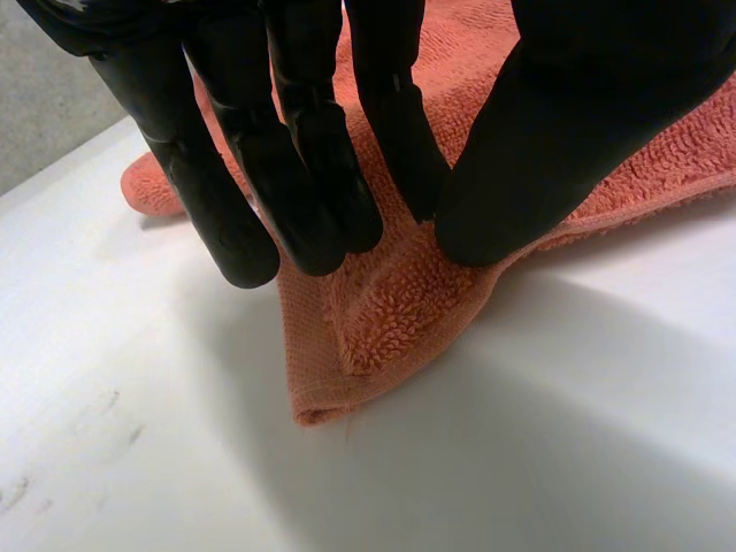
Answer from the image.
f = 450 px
Is it the towel @ (401, 309) or the spot at (158, 224) that's farther from the camera?
=> The spot at (158, 224).
Distance from the spot at (159, 213) to the towel @ (401, 309)?
=> ~173 mm.
camera distance: the spot at (412, 431) less than the spot at (630, 243)? True or false?
=> True.
how far away is the spot at (311, 94) from the camera in this shot
=> ~131 mm.
How far apart, point to point, are the spot at (412, 431) and the spot at (630, 243)?
=> ~81 mm.
At what distance from the camera does the spot at (63, 263) appear?
=> ~261 mm.
